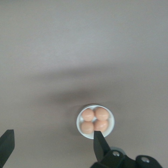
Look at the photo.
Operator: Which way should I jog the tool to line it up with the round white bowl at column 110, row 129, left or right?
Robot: Confirmed: right.
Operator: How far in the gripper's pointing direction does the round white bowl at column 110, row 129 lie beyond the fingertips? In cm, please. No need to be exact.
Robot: 26 centimeters from the fingertips.
